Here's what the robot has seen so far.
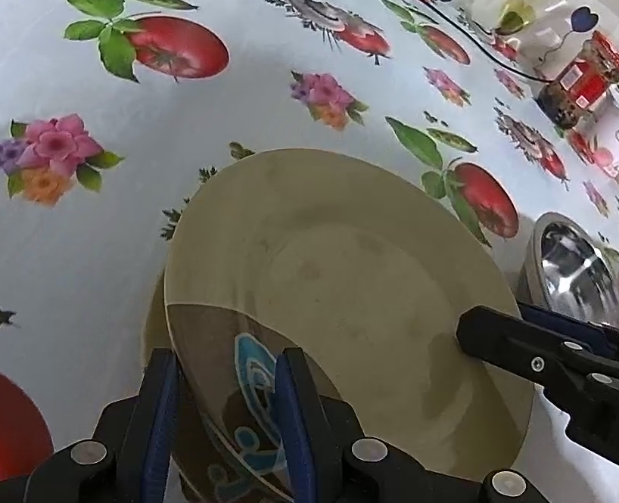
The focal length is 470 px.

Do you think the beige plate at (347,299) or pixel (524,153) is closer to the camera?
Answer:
The beige plate at (347,299).
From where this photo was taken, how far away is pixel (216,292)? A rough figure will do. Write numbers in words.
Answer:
Fourteen centimetres.
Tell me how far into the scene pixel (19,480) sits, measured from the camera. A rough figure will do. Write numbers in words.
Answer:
Seven centimetres.
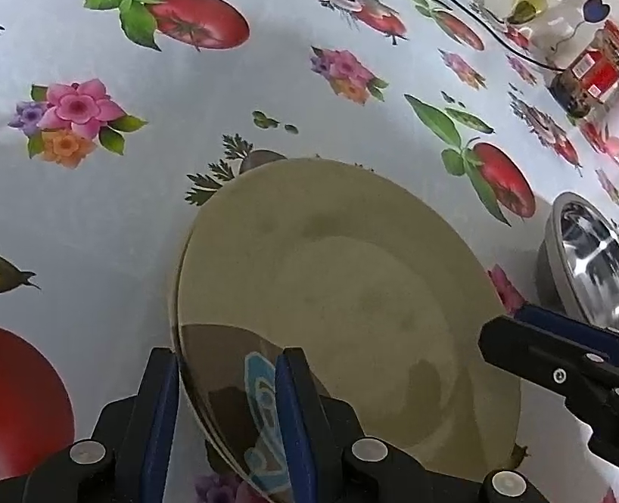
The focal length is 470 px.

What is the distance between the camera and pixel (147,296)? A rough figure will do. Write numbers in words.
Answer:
Sixteen centimetres.
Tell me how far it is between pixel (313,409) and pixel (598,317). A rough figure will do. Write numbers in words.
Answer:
Thirty centimetres.
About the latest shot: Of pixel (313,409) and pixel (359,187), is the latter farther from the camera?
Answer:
Yes.
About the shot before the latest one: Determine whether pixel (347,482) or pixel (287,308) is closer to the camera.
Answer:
Pixel (347,482).
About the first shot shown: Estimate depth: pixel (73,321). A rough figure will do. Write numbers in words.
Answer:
Sixteen centimetres.
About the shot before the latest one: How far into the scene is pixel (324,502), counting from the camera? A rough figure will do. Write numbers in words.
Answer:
Seven centimetres.
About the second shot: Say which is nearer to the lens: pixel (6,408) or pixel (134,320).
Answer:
Pixel (6,408).
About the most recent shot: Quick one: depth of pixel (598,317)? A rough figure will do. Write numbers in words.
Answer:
Thirty centimetres.
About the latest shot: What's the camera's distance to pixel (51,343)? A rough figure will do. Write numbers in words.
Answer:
Fourteen centimetres.
